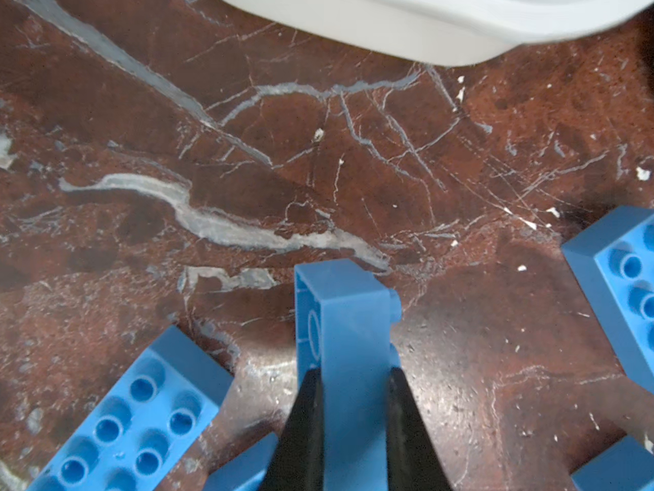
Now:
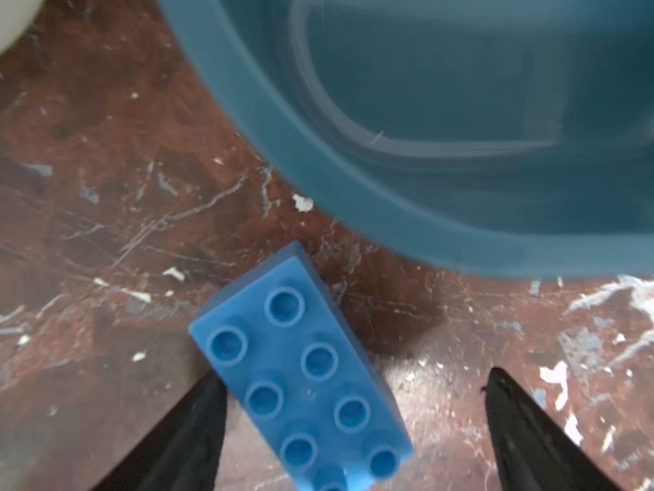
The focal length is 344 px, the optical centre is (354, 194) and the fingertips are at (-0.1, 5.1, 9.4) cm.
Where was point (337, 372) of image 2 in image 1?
out of view
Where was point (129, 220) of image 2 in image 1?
[532, 170]
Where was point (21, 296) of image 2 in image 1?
[458, 212]
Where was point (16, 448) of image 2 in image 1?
[437, 320]
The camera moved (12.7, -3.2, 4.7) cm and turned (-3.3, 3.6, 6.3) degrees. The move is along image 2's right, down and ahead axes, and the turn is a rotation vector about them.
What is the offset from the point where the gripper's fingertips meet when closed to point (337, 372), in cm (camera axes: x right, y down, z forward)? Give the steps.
Same point in image 1: out of view, so can't triangulate
Depth: about 8.9 cm
Right of the camera: about -0.5 cm
Down from the camera: about 4.3 cm
From the fingertips = (right, down, depth) - fingertips = (-0.5, 4.3, 8.9) - (-0.1, 5.1, 9.4) = (-0.4, -0.8, -0.5) cm
Would the fingertips close on that exact spot? yes
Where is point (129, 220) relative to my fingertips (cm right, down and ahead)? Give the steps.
Same point in image 1: (532, 170)
Lens distortion: small
Without the rotation = (532, 170) rotated by (3.3, -3.6, -6.3) degrees = (502, 133)
Parallax in x = 502 - 129 = 373 px
Pixels from centre = 502 - 354 = 148 px
Depth = (focal length * move right - pixels from centre * move ahead) / parallax = (344 * 12.7 - 148 * 4.7) / 373 = (4368.8 - 695.6) / 373 = 3673.2 / 373 = 9.8 cm
Right of the camera = (x - centre x) * depth / focal length = (129 - 354) * 9.8 / 344 = -6.4 cm
Down from the camera = (y - centre y) * depth / focal length = (220 - 194) * 9.8 / 344 = 0.7 cm
From the fingertips = (right, down, depth) - fingertips = (-6.4, 0.7, 9.8) - (-0.1, 5.1, 9.4) = (-6.3, -4.4, 0.4) cm
Would the fingertips close on that exact spot? no
